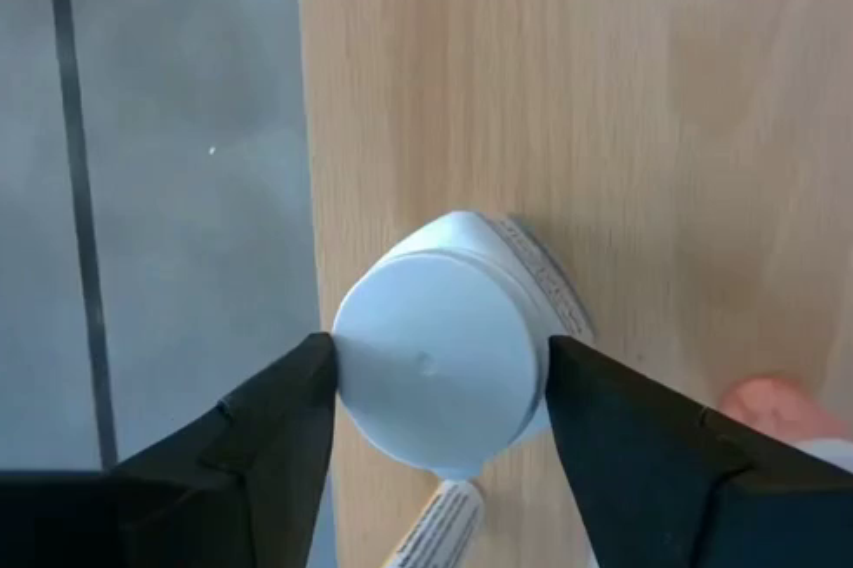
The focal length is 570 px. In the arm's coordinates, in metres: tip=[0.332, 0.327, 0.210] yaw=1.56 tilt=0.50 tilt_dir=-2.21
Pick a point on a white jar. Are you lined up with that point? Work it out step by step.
White jar: pixel (438, 365)
Spot straight below the gripper: (451, 363)
Gap right in the picture ~ 0.003 m
Gap up in the picture ~ 0.003 m
Picture right, in the arm's axes = (cos(yaw), sin(yaw)) = (cos(1.56), sin(1.56)) = (0.011, 1.000)
Picture up, in the arm's axes = (-sin(yaw), cos(yaw)) = (-1.000, 0.011)
Move = gap right * picture right + gap up * picture up = 0.003 * (0.011, 1.000) + 0.003 * (-1.000, 0.011) = (-0.003, 0.003) m
New position = tip + move = (0.332, 0.327) + (-0.003, 0.003) = (0.329, 0.330) m
Length of the move = sqrt((-0.003)**2 + 0.003**2) = 0.004 m
Lined up (within 0.02 m)? 0.004 < 0.02, so yes
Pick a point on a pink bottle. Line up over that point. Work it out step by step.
Pink bottle: pixel (780, 416)
Spot straight below the gripper: (451, 363)
Gap right in the picture ~ 0.067 m
Gap up in the picture ~ -0.022 m
Picture right, in the arm's axes = (cos(yaw), sin(yaw)) = (cos(1.56), sin(1.56)) = (0.011, 1.000)
Picture up, in the arm's axes = (-sin(yaw), cos(yaw)) = (-1.000, 0.011)
Move = gap right * picture right + gap up * picture up = 0.067 * (0.011, 1.000) + (-0.022) * (-1.000, 0.011) = (0.023, 0.067) m
New position = tip + move = (0.332, 0.327) + (0.023, 0.067) = (0.355, 0.394) m
Length of the move = sqrt(0.023**2 + 0.067**2) = 0.071 m
Lined up to begin with (within 0.02 m)? 0.071 >= 0.02, so no
